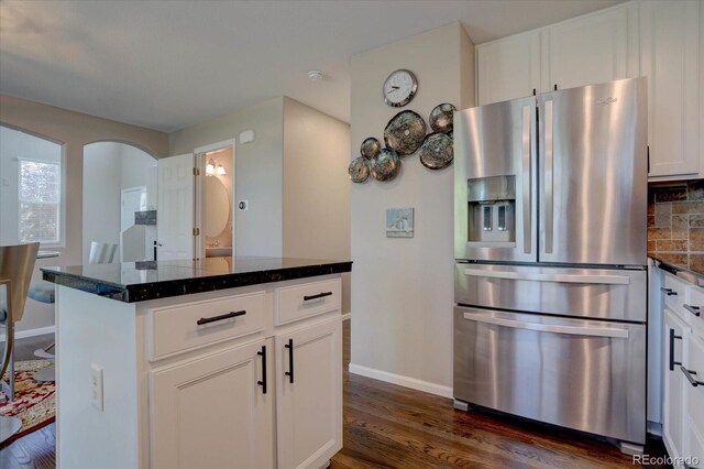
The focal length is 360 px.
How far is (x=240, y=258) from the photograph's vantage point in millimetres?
1876

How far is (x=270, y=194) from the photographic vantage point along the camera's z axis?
3830 mm

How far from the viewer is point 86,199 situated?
6.96 meters

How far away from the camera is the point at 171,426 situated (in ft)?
3.35

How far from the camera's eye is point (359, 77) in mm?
2842

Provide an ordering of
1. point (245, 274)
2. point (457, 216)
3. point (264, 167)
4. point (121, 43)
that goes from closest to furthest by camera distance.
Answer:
point (245, 274) → point (457, 216) → point (121, 43) → point (264, 167)

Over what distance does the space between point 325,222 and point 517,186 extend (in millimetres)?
2575

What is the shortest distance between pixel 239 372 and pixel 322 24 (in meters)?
2.27

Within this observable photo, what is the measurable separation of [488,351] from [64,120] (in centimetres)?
489

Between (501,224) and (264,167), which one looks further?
(264,167)

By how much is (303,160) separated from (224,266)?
107 inches

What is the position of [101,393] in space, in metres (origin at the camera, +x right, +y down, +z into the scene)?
(-0.77, 0.49, 1.10)

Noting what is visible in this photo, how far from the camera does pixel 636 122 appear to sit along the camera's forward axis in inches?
67.8

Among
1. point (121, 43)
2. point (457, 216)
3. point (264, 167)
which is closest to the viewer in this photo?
point (457, 216)

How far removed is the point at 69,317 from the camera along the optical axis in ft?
4.15

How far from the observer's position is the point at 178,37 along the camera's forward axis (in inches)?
102

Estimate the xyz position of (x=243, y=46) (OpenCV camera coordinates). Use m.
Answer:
(-0.83, -1.43, 2.73)

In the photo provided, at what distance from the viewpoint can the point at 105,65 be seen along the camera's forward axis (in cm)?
301

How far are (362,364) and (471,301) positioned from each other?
1108 mm

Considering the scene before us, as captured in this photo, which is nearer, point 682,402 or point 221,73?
point 682,402

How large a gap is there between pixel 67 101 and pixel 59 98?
0.31 ft

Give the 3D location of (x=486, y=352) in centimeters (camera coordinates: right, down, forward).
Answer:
(78, 69, 207)
